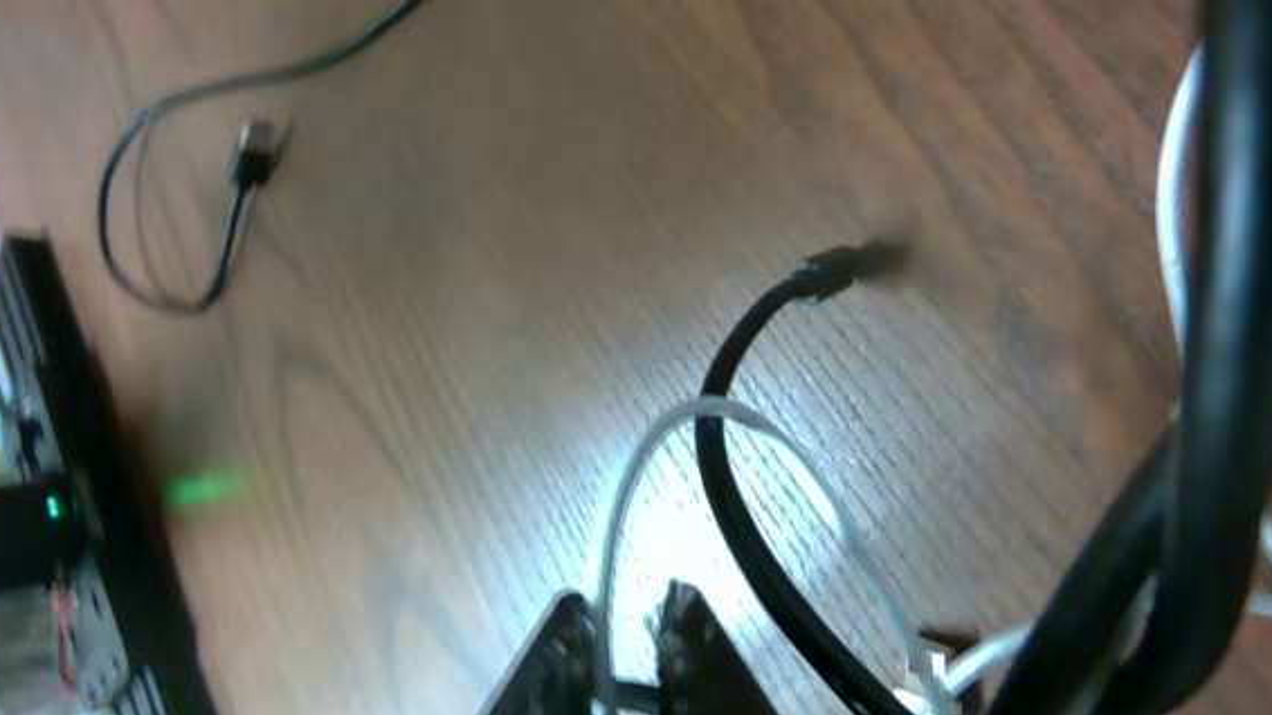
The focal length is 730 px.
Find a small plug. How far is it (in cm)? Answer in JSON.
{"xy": [259, 145], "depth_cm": 31.8}
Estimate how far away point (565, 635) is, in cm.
8.0
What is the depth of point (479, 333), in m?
0.25
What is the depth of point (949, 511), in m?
0.17
